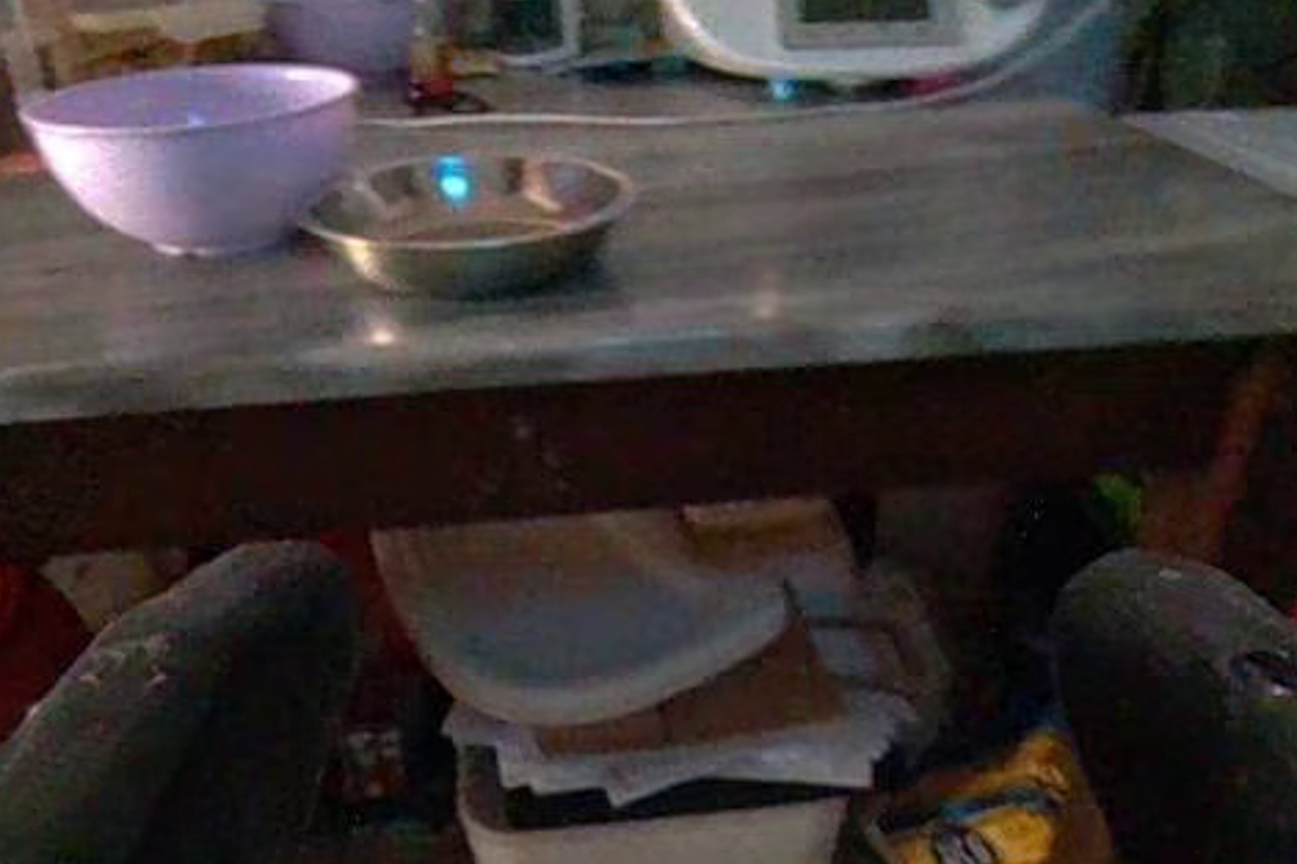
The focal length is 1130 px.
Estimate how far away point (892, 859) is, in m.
1.00
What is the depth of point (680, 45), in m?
0.75
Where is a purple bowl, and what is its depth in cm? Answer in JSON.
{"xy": [202, 158], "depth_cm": 44.5}
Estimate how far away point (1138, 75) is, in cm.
96.3
